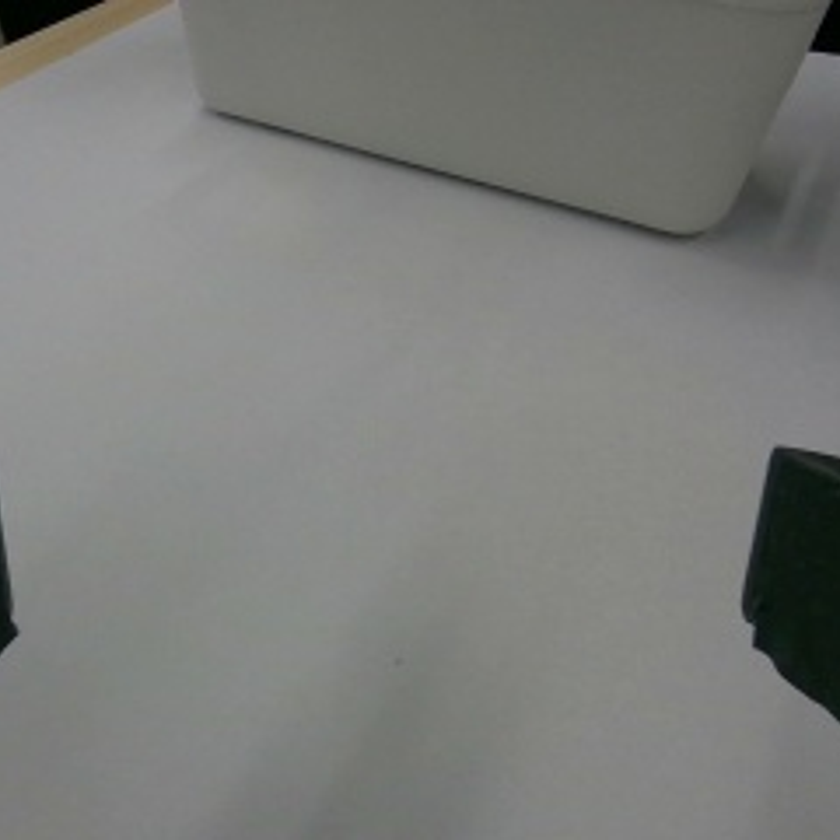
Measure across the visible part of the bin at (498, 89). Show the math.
Real size ~ 24.2 cm
Opposite edges: (236, 117), (775, 117)
Apparent size = 775 - 236 = 539 px
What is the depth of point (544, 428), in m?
0.244
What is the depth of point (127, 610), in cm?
20.1
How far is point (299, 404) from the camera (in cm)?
25.4
